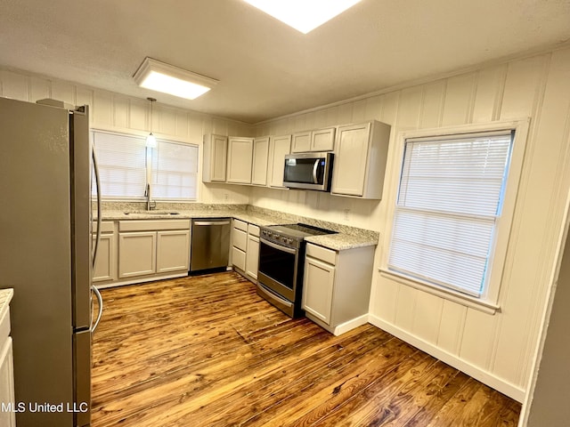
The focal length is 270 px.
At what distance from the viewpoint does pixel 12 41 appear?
230cm

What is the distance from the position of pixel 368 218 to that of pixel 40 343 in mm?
2840

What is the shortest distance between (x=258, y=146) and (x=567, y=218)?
414 cm

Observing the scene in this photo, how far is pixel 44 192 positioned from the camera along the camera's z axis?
1.30 meters

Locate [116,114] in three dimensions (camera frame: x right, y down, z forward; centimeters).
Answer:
(-231, -136, 369)

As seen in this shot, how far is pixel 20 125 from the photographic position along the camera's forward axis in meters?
1.22

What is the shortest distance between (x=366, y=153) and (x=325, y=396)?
7.09ft

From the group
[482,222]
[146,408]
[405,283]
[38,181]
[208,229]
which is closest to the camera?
[38,181]

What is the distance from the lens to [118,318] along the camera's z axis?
2.76 meters

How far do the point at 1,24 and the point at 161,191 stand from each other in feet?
8.13

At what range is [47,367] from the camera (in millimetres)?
1396

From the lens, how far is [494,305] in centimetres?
211

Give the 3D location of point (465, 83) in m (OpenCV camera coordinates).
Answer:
(1.52, -1.10, 2.28)

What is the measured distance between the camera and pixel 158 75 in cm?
261

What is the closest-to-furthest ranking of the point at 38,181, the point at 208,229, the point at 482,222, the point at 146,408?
1. the point at 38,181
2. the point at 146,408
3. the point at 482,222
4. the point at 208,229

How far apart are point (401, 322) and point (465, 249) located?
3.24 ft

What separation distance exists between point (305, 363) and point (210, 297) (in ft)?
5.22

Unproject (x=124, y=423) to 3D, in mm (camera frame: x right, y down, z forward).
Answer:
(-962, 1260, 1614)

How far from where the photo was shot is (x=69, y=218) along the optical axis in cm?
138

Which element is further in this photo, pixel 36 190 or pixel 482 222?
pixel 482 222

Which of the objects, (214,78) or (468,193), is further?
(214,78)

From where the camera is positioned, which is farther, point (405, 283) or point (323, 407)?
point (405, 283)

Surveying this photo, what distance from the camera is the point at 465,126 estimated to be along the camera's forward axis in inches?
88.4
